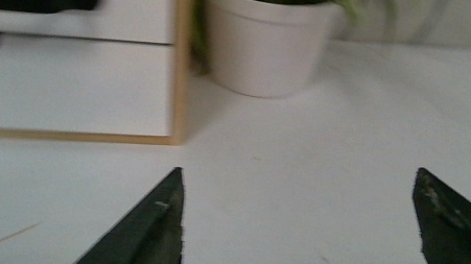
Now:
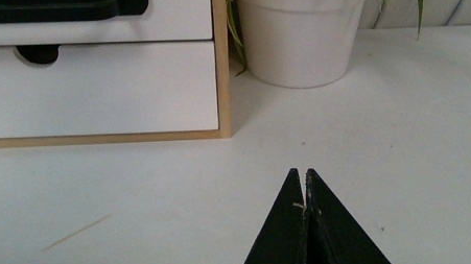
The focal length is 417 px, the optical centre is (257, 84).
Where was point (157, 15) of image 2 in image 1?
[112, 13]
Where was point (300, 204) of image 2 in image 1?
on the gripper
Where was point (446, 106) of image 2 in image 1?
[403, 132]
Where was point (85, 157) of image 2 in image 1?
[21, 152]
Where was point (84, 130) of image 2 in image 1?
[23, 124]
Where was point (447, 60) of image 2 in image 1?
[409, 82]
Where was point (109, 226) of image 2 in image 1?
[37, 235]
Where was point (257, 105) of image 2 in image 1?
[213, 112]
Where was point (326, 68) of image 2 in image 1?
[288, 80]
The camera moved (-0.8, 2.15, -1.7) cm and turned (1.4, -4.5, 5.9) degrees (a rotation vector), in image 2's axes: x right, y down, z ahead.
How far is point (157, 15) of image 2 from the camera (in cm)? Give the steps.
In image 1: (112, 13)
Lens distortion: small
Corrected for the turn = (112, 13) rotated by (-1.4, 4.5, -5.9) degrees = (142, 38)
Disparity in y = 38 - 15 = 23 px
Pixels from centre = 38 - 84 = -46 px
Depth = (focal length * move down - pixels from centre * move ahead) / disparity = (417 * 2.15 - (-46) * (-1.7)) / 23 = (896.55 - 78.2) / 23 = 818.35 / 23 = 35.6 cm
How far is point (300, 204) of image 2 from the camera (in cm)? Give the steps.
In image 1: it moves with the camera, so can't triangulate
Depth by eye: about 8.4 cm
